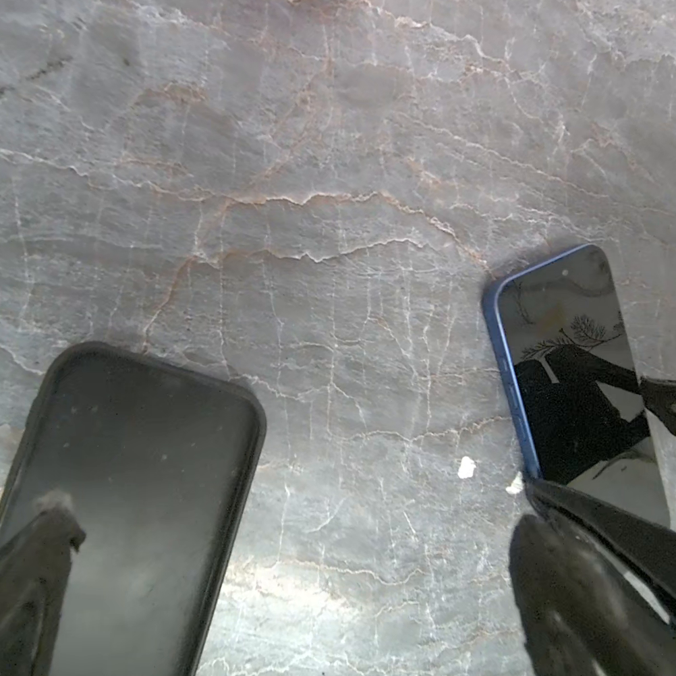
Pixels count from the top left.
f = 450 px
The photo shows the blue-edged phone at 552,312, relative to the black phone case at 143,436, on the right.
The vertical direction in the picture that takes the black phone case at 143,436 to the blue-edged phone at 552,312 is up.
